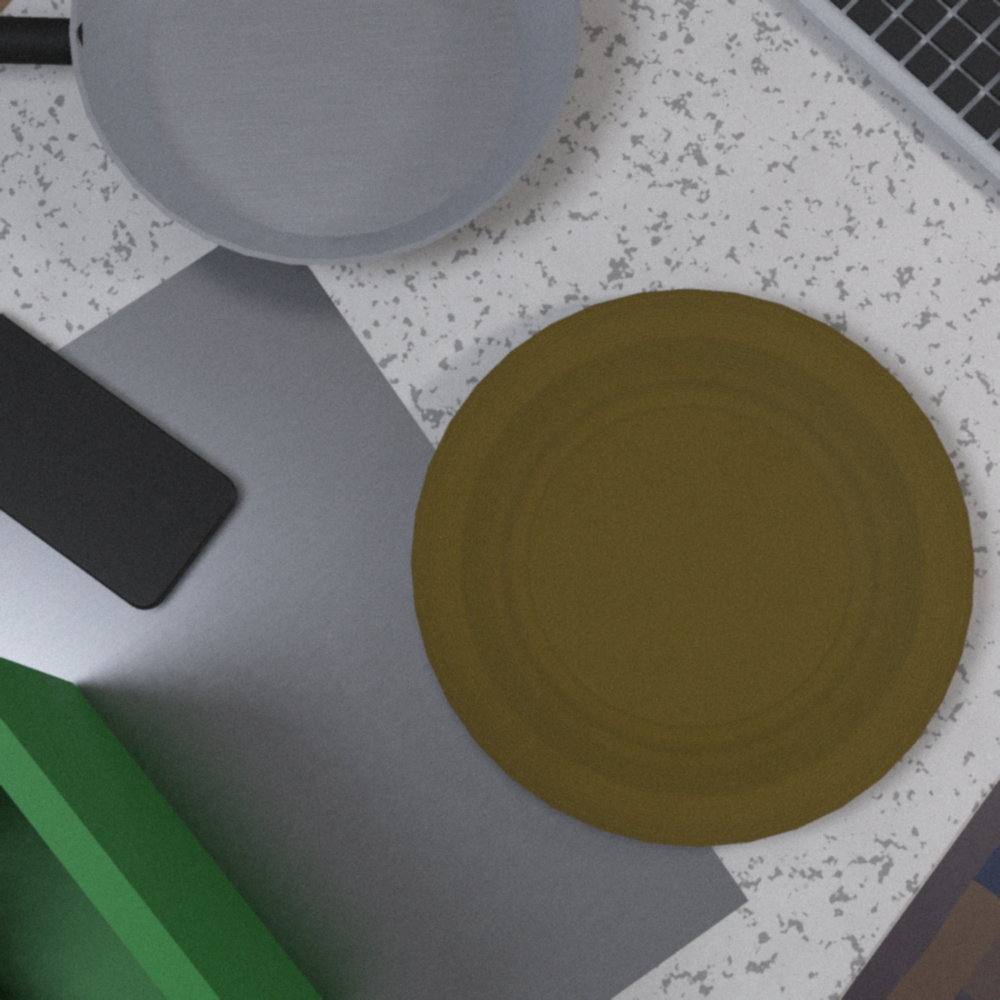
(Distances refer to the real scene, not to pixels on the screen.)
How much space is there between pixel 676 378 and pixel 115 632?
288mm

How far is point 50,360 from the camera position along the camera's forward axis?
2.951 feet

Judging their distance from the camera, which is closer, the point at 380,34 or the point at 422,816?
the point at 422,816

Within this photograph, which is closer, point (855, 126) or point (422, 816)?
point (422, 816)

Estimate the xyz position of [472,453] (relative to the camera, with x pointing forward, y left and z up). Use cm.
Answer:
(88.5, 1.3, 2.2)

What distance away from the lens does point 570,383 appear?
0.894m

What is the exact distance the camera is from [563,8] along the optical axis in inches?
35.43

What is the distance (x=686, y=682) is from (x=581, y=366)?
6.12 inches

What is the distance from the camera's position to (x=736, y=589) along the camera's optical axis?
0.885 meters

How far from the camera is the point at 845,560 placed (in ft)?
2.911

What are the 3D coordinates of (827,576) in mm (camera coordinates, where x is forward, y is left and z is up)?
(886, -153, -36)

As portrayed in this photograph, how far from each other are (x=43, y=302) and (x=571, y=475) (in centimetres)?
26.7

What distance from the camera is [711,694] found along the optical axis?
87.7cm

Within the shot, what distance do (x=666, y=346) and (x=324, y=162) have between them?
189mm

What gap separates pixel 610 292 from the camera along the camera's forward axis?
914mm

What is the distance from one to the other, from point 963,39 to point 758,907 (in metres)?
0.425

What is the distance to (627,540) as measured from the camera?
88.9cm

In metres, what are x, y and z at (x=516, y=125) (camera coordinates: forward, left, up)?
(0.915, -0.008, 0.180)

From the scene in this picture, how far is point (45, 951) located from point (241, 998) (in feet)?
0.695

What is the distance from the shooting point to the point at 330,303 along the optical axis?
913mm

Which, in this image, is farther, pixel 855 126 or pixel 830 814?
pixel 855 126
